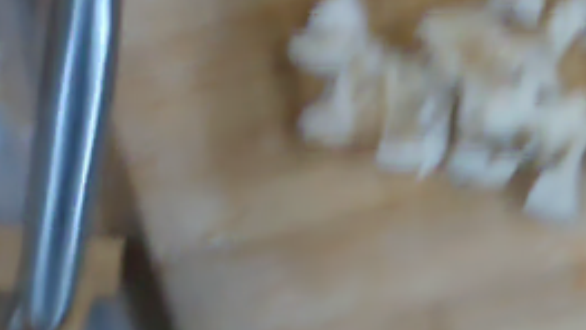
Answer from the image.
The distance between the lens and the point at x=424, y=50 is 37.5 centimeters.
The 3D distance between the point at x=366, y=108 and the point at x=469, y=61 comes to 4.0 centimeters.
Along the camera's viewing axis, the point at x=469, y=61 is 36.8 centimeters out.
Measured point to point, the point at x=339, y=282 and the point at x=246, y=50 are 9.5 centimeters apart.
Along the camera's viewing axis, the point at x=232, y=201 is 38.2 centimeters out.
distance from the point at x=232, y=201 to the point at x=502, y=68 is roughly 10.9 centimeters
